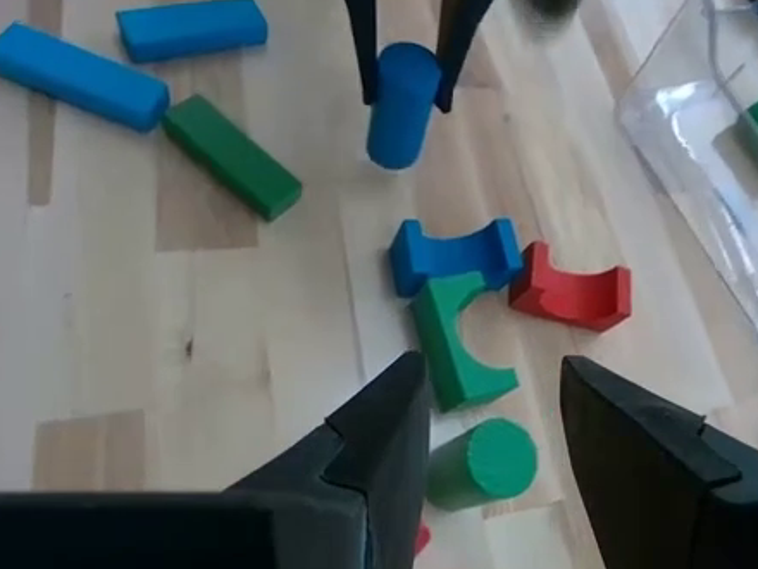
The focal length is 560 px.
Query: For the gripper to avoid the green cylinder near (x=481, y=459), is the correct image-space direction down or up?
Result: up
Query: Compared with the blue cylinder near (x=402, y=107), is the green cylinder near (x=481, y=459) down or up in the picture?
Result: down
Query: Looking at this shot, is the blue cylinder near (x=402, y=107) on the right side of the fingertips? Write 1 for yes and 0 for no.
Result: 0
Query: Would a 0.04 m advance of the gripper push its fingertips past the spot where they're even with the green cylinder near (x=481, y=459)? Write 1 for yes and 0 for no.
Result: 0
